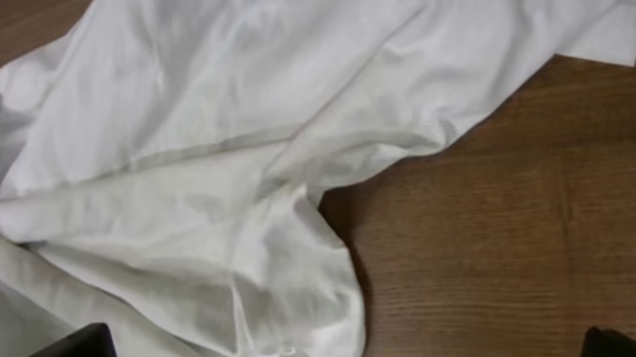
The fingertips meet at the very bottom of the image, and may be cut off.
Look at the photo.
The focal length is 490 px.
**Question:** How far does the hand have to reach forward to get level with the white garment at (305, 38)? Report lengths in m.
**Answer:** 0.182 m

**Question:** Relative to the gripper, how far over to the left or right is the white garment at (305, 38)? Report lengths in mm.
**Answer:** left by 28 mm

